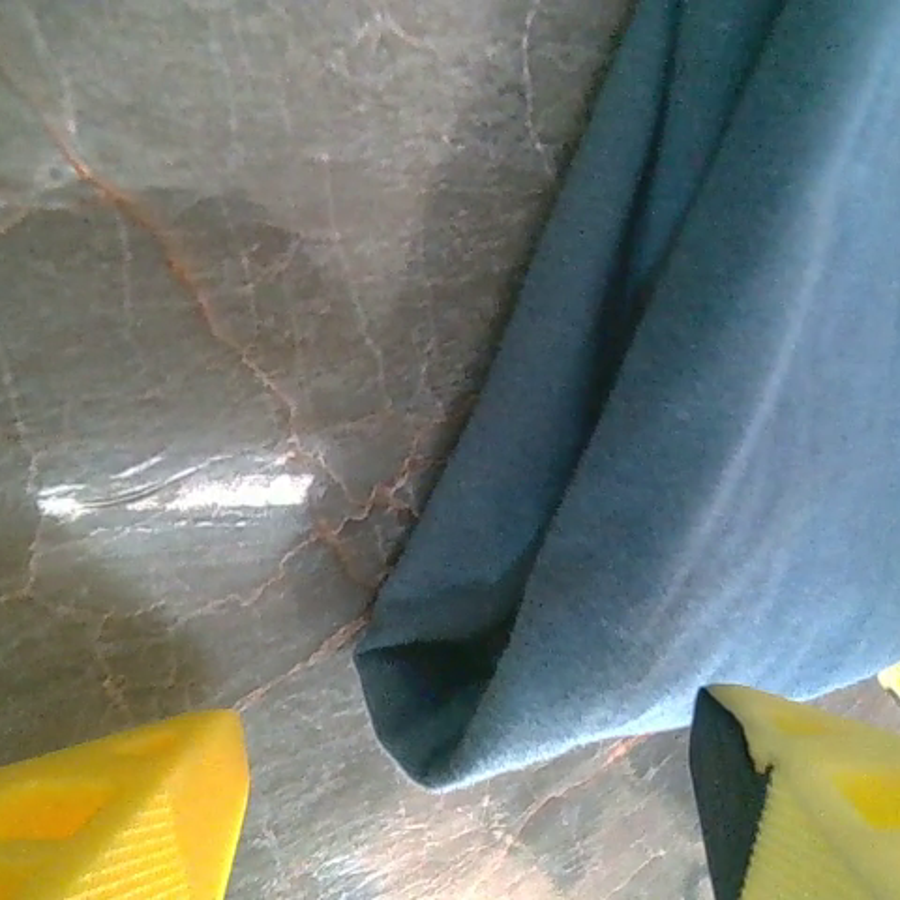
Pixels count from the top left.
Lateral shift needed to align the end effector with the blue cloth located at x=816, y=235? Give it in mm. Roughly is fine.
42 mm to the right.

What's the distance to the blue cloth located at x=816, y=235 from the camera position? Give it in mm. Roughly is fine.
88 mm.

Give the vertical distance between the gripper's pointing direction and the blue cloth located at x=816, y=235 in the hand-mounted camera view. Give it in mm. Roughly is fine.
57 mm up.

